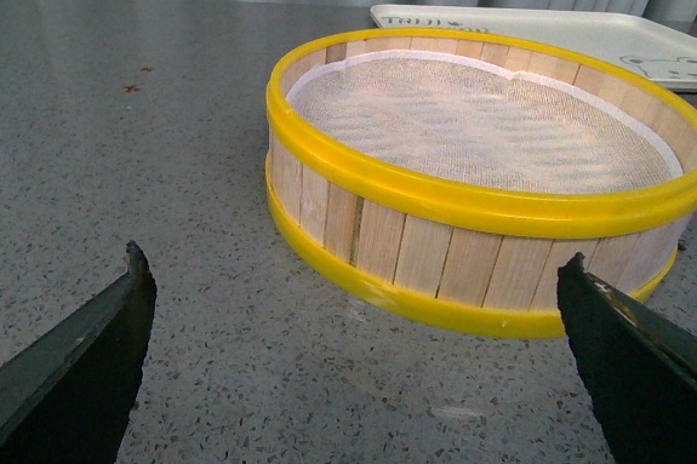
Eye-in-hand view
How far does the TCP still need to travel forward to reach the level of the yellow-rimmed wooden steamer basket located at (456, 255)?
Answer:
2.5 inches.
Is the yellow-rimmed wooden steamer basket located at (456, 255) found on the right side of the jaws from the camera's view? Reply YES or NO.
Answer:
YES.
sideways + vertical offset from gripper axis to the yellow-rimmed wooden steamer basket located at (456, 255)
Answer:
1.8 inches right, 1.8 inches down.
